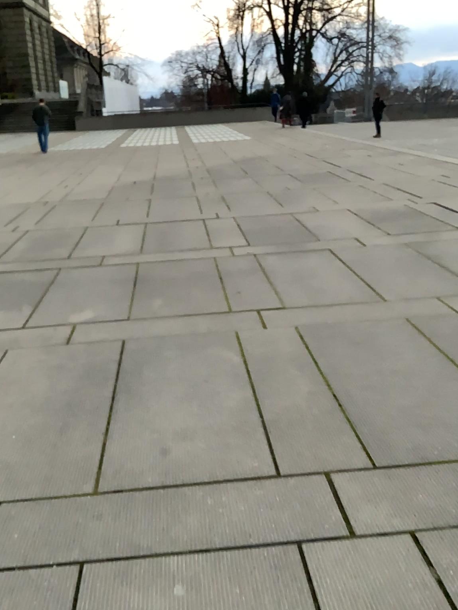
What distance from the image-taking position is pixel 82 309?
4822mm

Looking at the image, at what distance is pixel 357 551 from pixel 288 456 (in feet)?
2.10

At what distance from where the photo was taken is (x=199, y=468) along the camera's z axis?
2733 millimetres

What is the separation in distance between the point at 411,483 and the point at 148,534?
104cm

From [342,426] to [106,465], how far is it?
1.09 meters

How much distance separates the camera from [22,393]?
350 centimetres

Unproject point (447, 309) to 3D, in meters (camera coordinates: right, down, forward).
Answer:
(1.50, 0.03, 4.44)

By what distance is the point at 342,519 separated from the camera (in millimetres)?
2367

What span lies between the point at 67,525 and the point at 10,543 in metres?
0.20

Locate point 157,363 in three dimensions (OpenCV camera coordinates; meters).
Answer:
(-0.43, 0.35, 3.83)

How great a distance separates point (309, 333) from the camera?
417cm

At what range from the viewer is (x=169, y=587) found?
208cm

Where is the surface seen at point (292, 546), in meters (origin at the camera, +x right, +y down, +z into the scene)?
(0.21, 0.82, 2.24)

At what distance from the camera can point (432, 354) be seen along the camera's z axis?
376cm

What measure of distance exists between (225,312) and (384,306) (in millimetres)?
1129

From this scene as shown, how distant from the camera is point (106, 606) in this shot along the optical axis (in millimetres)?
2022

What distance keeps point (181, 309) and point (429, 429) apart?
88.3 inches

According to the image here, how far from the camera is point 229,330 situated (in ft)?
14.1
